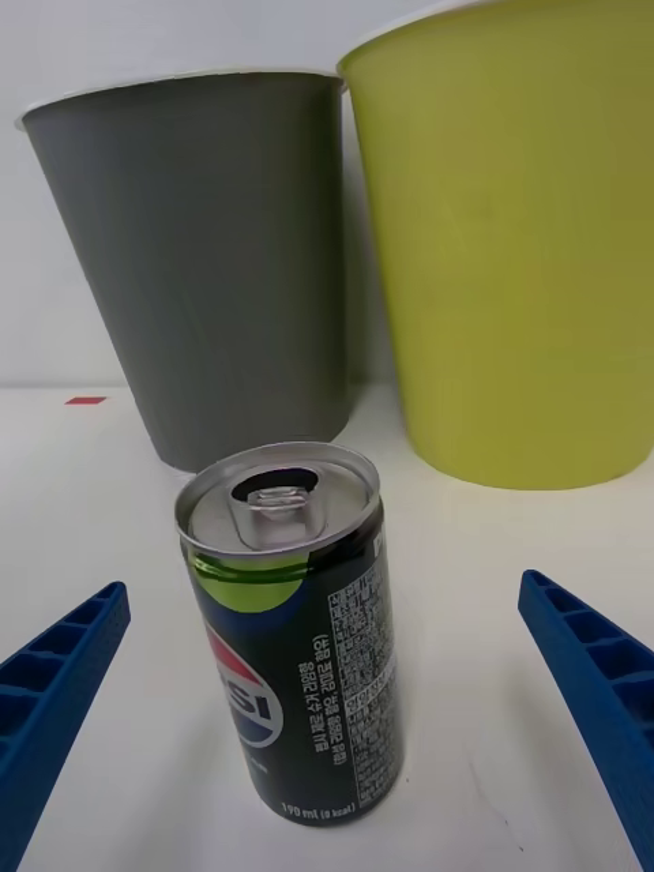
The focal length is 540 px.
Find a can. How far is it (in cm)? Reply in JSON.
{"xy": [289, 577], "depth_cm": 11.6}
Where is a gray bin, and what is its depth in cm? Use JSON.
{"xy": [214, 247], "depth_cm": 29.4}
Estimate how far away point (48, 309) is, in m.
0.576
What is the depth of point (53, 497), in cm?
37.3
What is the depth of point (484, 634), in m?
0.217
